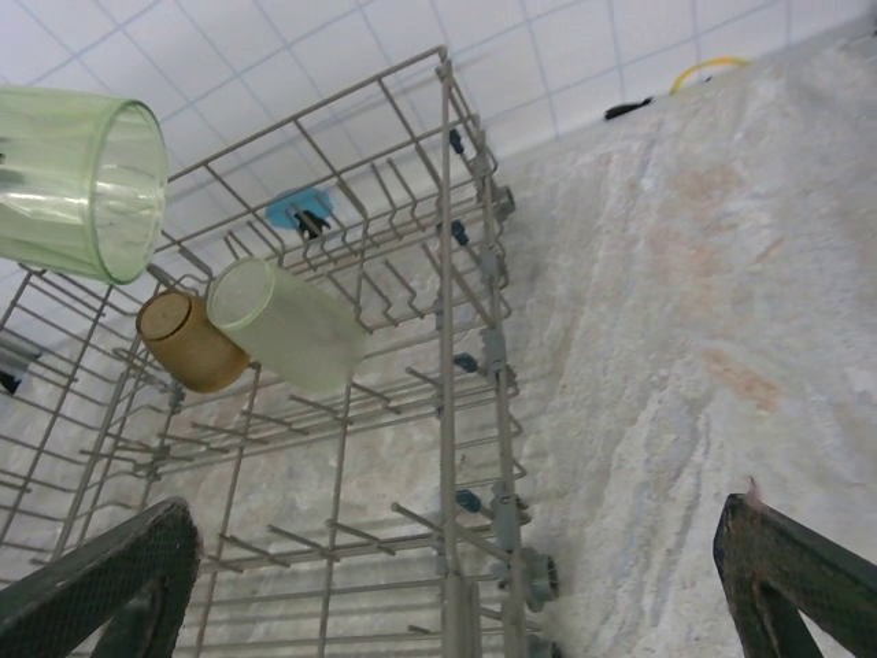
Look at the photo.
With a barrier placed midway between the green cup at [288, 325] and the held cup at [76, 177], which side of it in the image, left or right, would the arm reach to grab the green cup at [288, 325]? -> right
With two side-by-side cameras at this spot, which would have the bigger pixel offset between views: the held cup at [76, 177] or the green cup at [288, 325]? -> the held cup
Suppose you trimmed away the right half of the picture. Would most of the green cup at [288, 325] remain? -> yes
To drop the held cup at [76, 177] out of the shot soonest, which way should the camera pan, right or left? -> right
